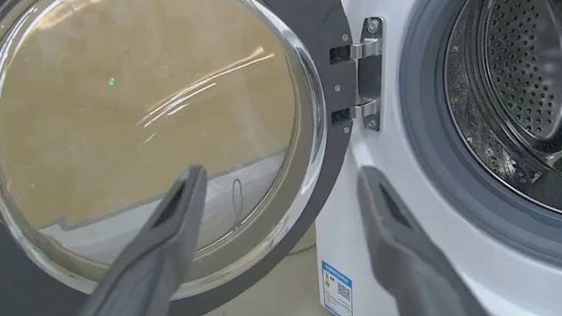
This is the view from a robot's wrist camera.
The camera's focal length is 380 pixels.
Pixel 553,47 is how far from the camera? 0.645m
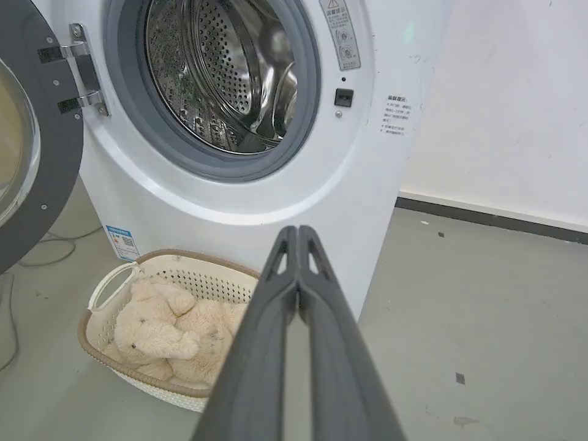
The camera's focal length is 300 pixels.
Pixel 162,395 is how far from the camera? 0.489m
